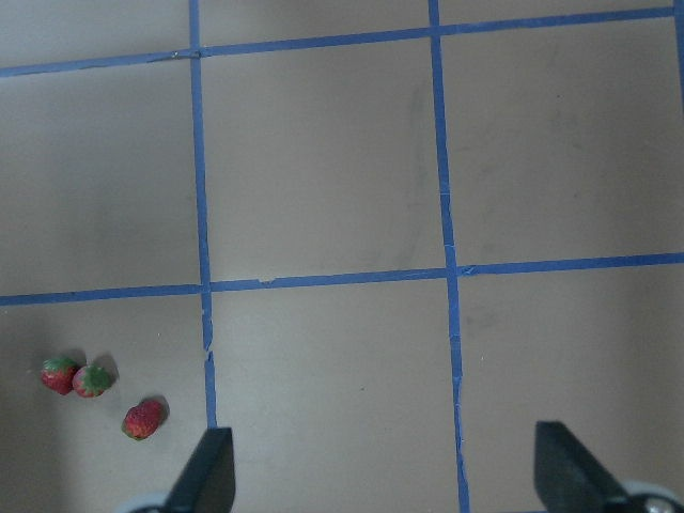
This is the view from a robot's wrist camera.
How long is a straight line from the fingertips to the small red strawberry at (58, 371) in cm?

about 43.0 cm

